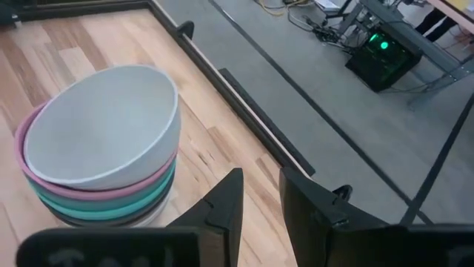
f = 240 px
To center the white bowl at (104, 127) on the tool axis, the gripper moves 17.0 cm left and 3.5 cm down.
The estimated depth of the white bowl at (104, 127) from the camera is 28.4 cm.
